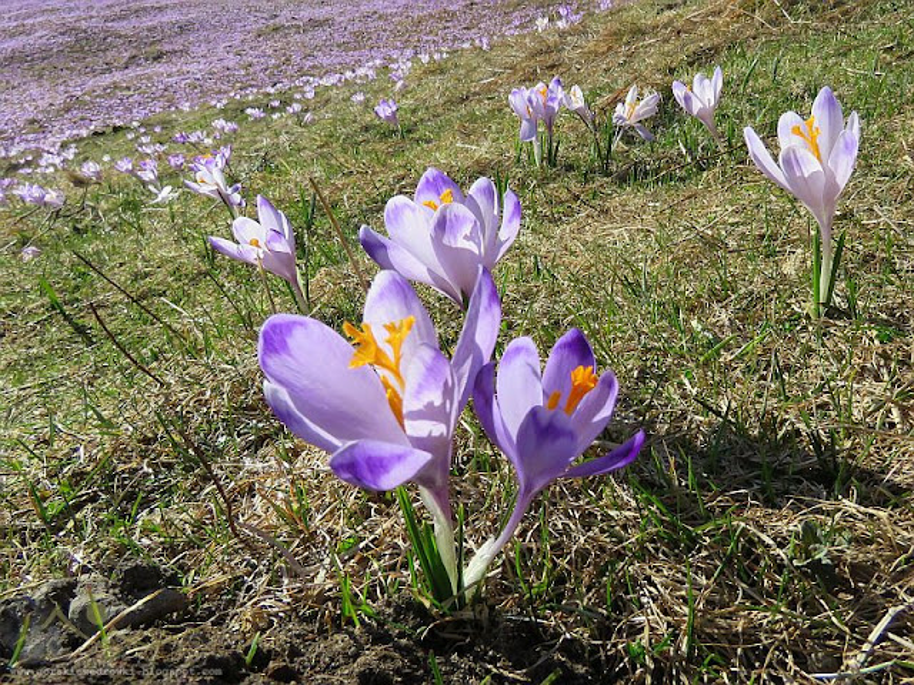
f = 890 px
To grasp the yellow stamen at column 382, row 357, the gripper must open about 0.6 inches.
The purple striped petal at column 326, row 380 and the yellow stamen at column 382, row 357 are 0.6 inches apart.
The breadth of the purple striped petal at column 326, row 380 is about 0.9 inches.
